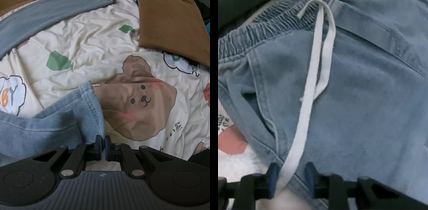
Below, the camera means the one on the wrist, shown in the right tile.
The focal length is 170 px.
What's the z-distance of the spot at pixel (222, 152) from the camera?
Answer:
15.1 cm
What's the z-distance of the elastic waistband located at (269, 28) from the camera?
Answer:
19.8 cm
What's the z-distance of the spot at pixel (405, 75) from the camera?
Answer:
23.4 cm
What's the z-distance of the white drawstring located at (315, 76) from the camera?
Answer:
20.0 cm
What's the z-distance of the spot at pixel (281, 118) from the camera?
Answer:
18.0 cm
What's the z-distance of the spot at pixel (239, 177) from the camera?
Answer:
13.4 cm
